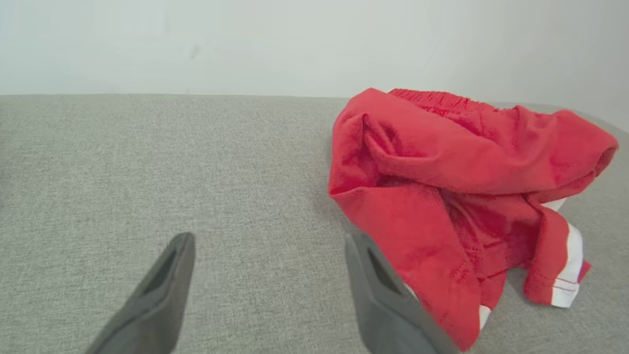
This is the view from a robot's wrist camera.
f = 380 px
Give me the range from the camera to the spot at pixel 100,46.
(A) 45.2 cm
(B) 14.8 cm
(C) 25.9 cm
(D) 79.0 cm
(A) 45.2 cm

Which has the larger distance to the camera, the spot at pixel 136,316 or the spot at pixel 456,68?
(A) the spot at pixel 136,316
(B) the spot at pixel 456,68
(B) the spot at pixel 456,68

What is the direct line distance between the spot at pixel 495,168 and the spot at pixel 136,316?
(A) 36.9 cm
(B) 18.6 cm
(B) 18.6 cm

Between the spot at pixel 456,68 and the spot at pixel 100,46, what's the distance?
(A) 30.2 cm
(B) 53.2 cm
(C) 164.6 cm
(D) 93.5 cm
(B) 53.2 cm

